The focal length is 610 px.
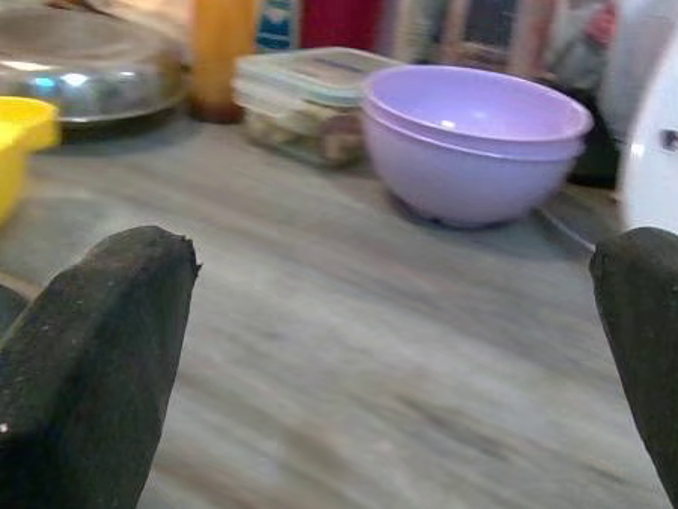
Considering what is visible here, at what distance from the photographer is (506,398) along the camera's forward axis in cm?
25.0

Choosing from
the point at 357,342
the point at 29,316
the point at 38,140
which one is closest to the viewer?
the point at 29,316

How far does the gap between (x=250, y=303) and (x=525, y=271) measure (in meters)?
0.160

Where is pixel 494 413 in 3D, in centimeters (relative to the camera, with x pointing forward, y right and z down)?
(24.1, 6.1, 6.3)

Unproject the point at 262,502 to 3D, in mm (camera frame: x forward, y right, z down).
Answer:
(194, -23, 77)

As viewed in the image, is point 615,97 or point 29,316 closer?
point 29,316

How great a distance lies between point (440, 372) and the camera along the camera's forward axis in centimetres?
26.0

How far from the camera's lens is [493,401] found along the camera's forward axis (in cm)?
24.7

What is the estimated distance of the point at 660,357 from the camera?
7.7 cm

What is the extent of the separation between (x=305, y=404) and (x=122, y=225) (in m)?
0.166

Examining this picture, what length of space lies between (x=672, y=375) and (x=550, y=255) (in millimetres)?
311

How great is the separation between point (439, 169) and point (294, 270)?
0.100m

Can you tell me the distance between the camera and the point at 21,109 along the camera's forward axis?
1.076 ft

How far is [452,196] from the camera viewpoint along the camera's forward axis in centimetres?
35.6

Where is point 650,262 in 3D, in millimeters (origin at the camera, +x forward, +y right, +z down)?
(80, 42, 1)

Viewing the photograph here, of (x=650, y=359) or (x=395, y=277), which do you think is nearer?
(x=650, y=359)

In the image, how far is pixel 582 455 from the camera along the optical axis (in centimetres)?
22.6

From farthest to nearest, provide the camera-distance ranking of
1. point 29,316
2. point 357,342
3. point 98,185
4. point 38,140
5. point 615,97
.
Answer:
point 615,97, point 98,185, point 38,140, point 357,342, point 29,316

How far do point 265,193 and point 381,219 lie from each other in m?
0.078

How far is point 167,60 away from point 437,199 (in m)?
0.245

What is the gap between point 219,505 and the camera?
0.191 meters

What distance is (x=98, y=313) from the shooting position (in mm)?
69
